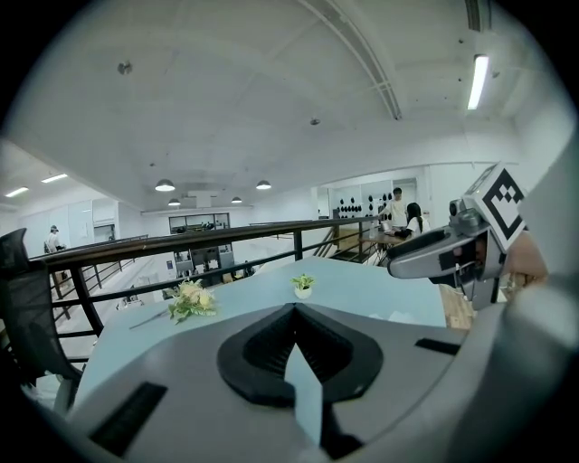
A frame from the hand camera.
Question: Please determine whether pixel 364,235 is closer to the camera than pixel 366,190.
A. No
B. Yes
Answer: B

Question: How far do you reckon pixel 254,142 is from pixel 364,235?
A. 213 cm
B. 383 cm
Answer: B

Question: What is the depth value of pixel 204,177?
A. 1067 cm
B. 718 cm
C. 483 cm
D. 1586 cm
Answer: C

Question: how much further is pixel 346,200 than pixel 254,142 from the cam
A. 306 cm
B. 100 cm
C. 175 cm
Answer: C

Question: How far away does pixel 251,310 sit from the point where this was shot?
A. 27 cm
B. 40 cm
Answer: B

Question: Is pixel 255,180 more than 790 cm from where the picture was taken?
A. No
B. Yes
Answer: A

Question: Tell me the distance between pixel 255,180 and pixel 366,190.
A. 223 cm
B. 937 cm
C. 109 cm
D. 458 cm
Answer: D

